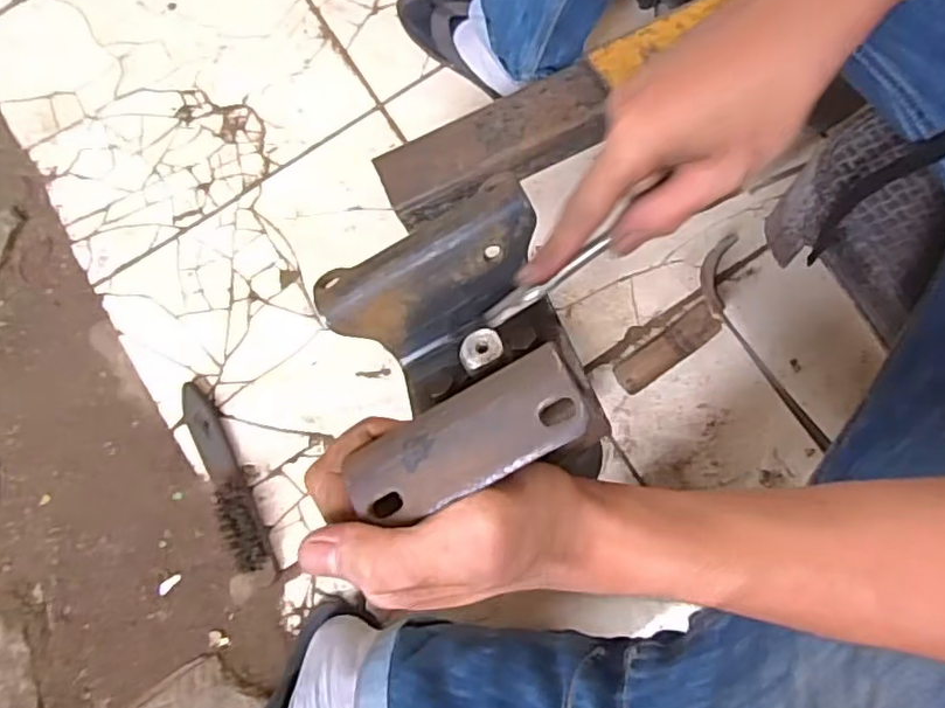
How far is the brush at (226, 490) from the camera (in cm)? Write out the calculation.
Edges: (188, 381), (260, 574)
Real size across the view ≈ 22.2 cm
Apparent size = √((260 − 188)² + (574 − 381)²) = 206 px
Focal length ≈ 700 px
Distance = focal length × real size / apparent size = 700 × 22.2 / 206 = 75.4 cm
